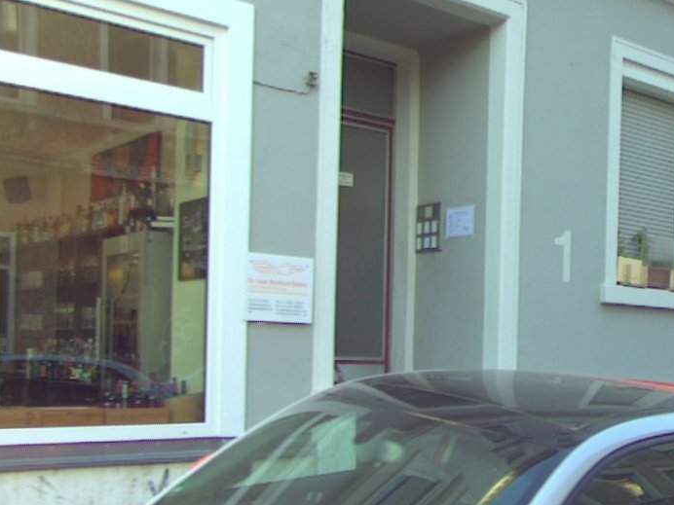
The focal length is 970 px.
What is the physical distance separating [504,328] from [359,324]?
131 centimetres

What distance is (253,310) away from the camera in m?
5.92

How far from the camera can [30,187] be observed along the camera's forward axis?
1051 cm

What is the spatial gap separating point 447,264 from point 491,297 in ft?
1.89

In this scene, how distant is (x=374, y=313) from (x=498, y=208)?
1438 mm

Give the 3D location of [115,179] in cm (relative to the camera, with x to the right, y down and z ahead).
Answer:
(-196, -61, 892)

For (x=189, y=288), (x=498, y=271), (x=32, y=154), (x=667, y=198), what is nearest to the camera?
(x=189, y=288)

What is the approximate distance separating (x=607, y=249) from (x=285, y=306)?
10.3ft

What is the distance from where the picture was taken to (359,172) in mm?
8183

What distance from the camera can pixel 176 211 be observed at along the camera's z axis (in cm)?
640

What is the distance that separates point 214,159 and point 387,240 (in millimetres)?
2673

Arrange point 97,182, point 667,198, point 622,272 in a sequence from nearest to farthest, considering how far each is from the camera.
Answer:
1. point 622,272
2. point 667,198
3. point 97,182

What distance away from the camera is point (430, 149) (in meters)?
7.99

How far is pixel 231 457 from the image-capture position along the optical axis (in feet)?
9.82

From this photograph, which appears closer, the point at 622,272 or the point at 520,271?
the point at 520,271

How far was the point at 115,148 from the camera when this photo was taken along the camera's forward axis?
8.99 meters

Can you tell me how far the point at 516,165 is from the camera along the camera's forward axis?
7279mm

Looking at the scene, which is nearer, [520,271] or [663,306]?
[520,271]

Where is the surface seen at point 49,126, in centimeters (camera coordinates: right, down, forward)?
(-252, -105, 891)

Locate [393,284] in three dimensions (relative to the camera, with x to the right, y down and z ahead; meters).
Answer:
(0.47, 0.26, 8.07)

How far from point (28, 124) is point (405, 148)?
3372 millimetres

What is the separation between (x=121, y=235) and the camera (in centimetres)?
1089

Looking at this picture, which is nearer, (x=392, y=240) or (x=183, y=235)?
(x=183, y=235)
